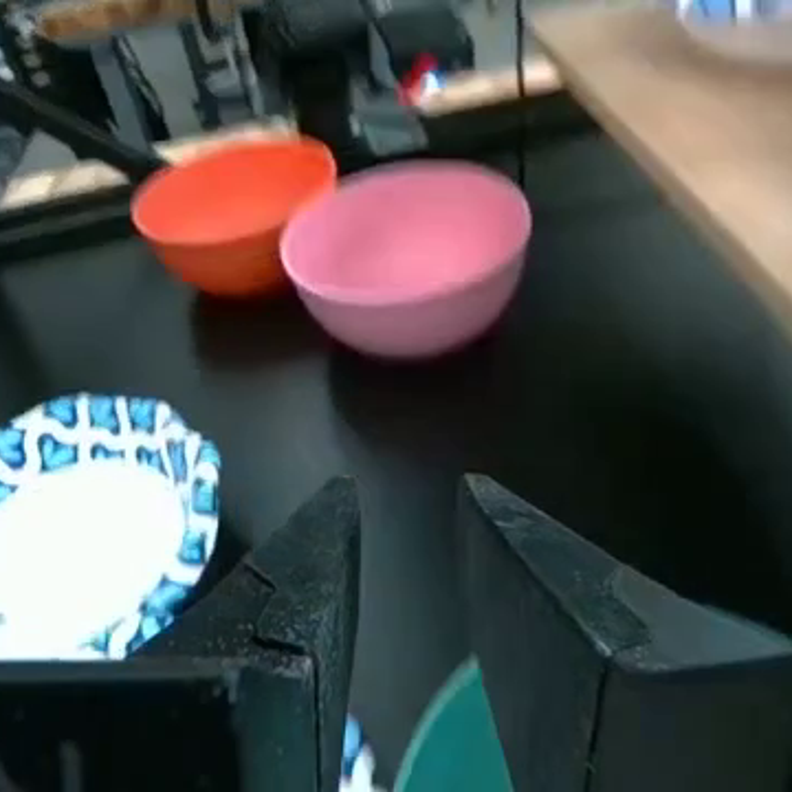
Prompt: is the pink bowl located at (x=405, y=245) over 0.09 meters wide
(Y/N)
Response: Y

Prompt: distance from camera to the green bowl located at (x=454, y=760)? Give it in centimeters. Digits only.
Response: 21.2

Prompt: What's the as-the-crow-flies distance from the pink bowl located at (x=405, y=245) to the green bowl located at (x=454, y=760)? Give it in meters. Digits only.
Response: 0.355

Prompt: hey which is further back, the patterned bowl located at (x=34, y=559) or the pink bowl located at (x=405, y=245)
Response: pink bowl

